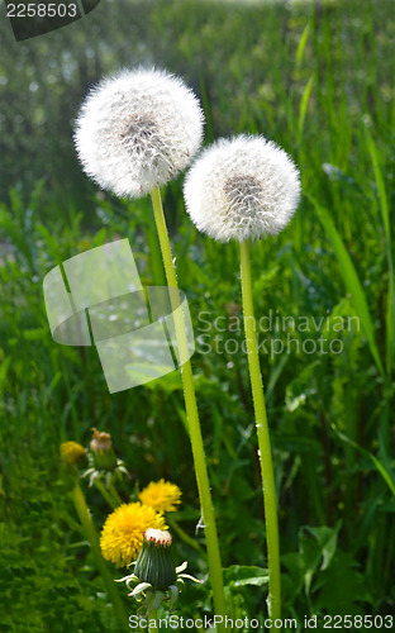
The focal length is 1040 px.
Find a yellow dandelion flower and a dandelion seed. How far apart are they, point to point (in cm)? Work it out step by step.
Yellow dandelion flower: at (128, 532), depth ≈ 41.4 cm
Dandelion seed: at (138, 131), depth ≈ 38.6 cm
Offset in the image plane ≈ 15.5 cm
Depth offset = 41.4 - 38.6 = 2.8 cm
Straight-line distance = sqrt(offset in the image plane^2 + depth offset^2) = sqrt(15.5^2 + 2.8^2) = 15.8 cm
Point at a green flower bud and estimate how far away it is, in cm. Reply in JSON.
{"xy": [156, 560], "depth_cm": 37.0}
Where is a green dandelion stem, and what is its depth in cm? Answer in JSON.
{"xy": [263, 437], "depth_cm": 38.8}
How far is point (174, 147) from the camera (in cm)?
38.4
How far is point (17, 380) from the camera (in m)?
0.603
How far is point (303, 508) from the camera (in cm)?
58.7
